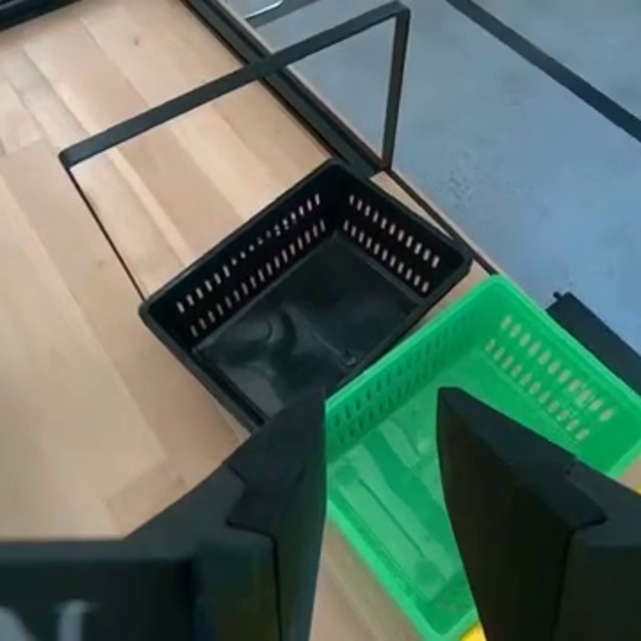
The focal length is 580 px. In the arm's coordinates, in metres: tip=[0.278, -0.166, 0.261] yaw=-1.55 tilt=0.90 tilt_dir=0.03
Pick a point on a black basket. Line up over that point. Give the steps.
Black basket: at (298, 305)
Where the gripper would land: (360, 586)
Offset right in the picture ≈ -0.039 m
Offset up in the picture ≈ 0.164 m
Picture right, in the arm's axes = (cos(yaw), sin(yaw)) = (cos(-1.55), sin(-1.55)) = (0.021, -1.000)
Picture up, in the arm's axes = (-sin(yaw), cos(yaw)) = (1.000, 0.021)
Move = offset right · picture right + offset up · picture up = -0.039 · (0.021, -1.000) + 0.164 · (1.000, 0.021) = (0.163, 0.042) m
Target = tip + move = (0.278, -0.166) + (0.163, 0.042) = (0.441, -0.124) m
Length of the move = √(0.163² + 0.042²) = 0.168 m
Lined up before moving (within 0.02 m)? 0.168 ≥ 0.02, so no
